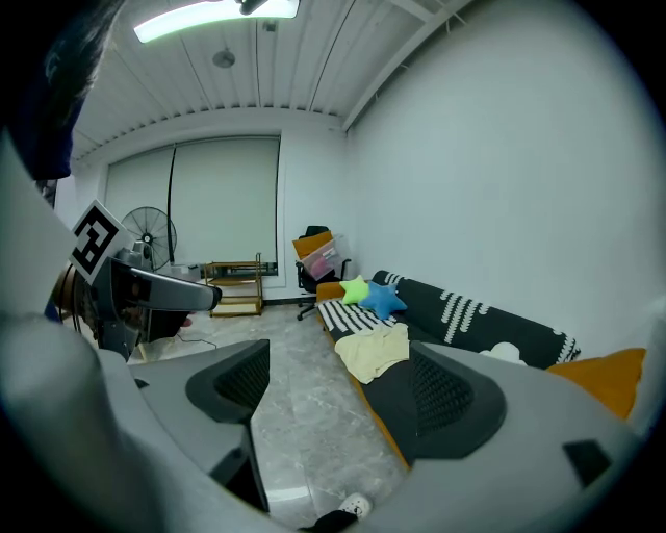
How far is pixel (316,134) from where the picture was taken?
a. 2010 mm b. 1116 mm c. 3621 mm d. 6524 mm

a

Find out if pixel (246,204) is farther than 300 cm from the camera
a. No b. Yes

a

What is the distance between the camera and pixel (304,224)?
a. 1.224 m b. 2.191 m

b

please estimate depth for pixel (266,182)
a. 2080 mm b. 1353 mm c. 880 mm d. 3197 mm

a

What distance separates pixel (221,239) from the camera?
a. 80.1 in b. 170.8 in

a

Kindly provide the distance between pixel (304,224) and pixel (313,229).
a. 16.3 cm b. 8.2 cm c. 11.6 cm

a

